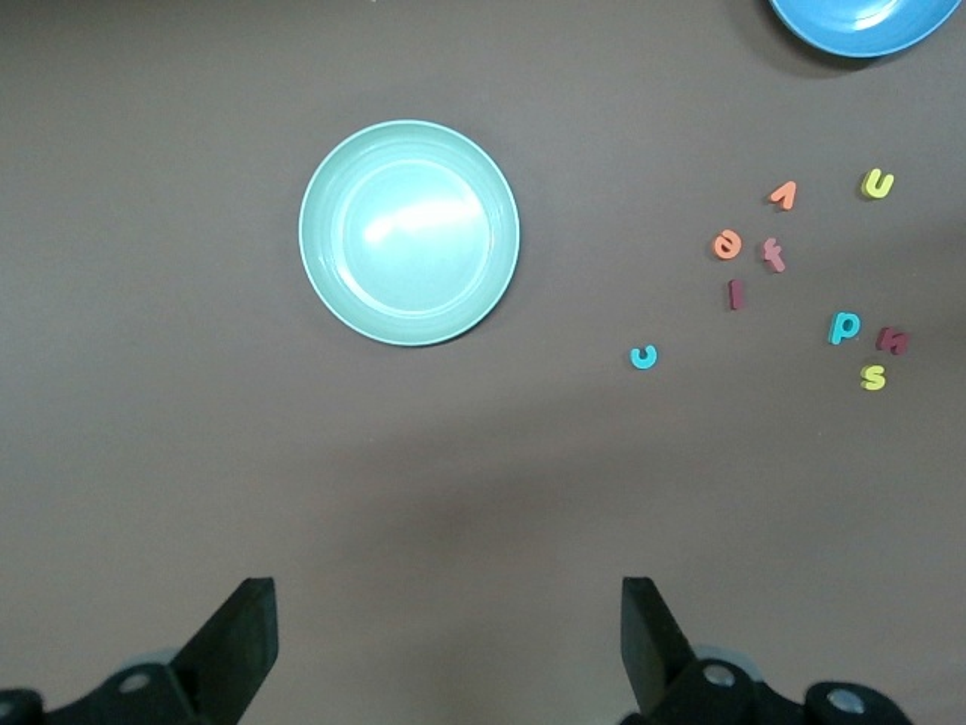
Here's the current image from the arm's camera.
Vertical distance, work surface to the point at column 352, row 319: 2 cm
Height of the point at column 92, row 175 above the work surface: 0 cm
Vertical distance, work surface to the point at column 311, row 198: 2 cm
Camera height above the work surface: 56 cm
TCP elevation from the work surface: 41 cm
